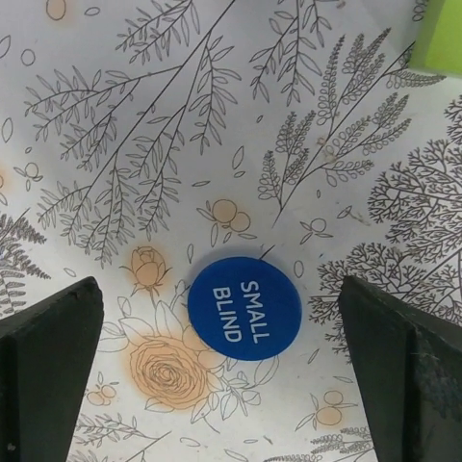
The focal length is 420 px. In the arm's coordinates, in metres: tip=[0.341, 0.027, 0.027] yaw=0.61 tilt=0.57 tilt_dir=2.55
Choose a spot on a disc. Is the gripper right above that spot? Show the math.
Disc: pixel (243, 306)
Spot straight below the gripper: (233, 263)
Offset right in the picture ≈ 0.005 m
Offset up in the picture ≈ -0.019 m
Picture right, in the arm's axes = (cos(yaw), sin(yaw)) = (cos(0.61), sin(0.61)) = (0.820, 0.573)
Picture up, in the arm's axes = (-sin(yaw), cos(yaw)) = (-0.573, 0.820)
Move = offset right × picture right + offset up × picture up = 0.005 × (0.820, 0.573) + (-0.019) × (-0.573, 0.820) = (0.015, -0.013) m
Goal = tip + move = (0.341, 0.027) + (0.015, -0.013) = (0.356, 0.014) m
Length of the move = √(0.015² + (-0.013)²) = 0.01985 m
Lined up (within 0.02 m)? 0.01985 < 0.02, so yes
